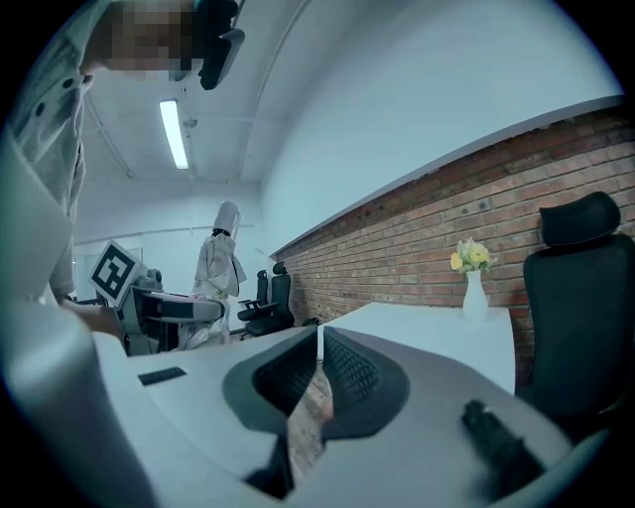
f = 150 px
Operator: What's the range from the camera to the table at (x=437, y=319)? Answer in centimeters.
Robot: roughly 53.7 cm
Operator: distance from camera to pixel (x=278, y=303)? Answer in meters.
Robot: roughly 1.782 m
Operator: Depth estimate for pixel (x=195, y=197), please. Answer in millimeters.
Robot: roughly 2474 mm
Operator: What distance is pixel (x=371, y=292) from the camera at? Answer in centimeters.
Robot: roughly 104.3 cm
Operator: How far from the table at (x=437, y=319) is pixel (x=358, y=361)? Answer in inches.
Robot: roughly 28.7 in
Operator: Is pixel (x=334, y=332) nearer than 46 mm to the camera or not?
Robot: no
